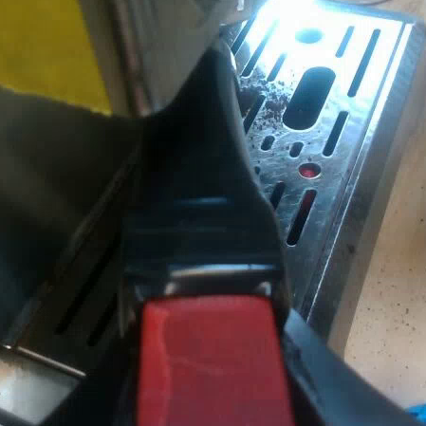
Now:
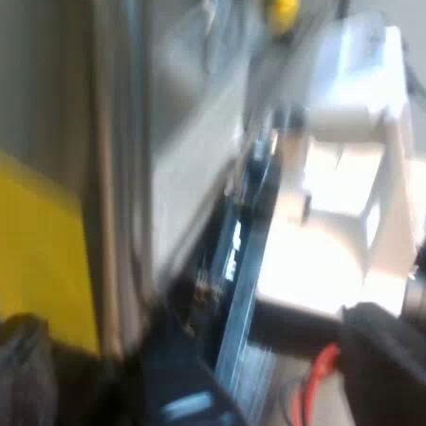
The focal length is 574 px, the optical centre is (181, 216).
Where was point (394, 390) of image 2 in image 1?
on the gripper
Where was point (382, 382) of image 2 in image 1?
on the gripper
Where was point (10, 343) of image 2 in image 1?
on the gripper
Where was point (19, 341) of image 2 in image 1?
on the gripper
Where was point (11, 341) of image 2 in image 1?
on the gripper
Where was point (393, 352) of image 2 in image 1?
on the gripper
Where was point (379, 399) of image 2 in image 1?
on the gripper
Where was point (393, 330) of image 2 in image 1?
on the gripper
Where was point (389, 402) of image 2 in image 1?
on the gripper
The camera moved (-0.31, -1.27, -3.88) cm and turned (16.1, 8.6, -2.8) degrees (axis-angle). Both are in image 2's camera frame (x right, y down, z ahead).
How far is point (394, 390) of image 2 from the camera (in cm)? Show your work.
Same point in image 1: it moves with the camera, so can't triangulate
Depth ≈ 9.7 cm
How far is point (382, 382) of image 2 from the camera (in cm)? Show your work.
Same point in image 1: it moves with the camera, so can't triangulate
Depth ≈ 10.2 cm
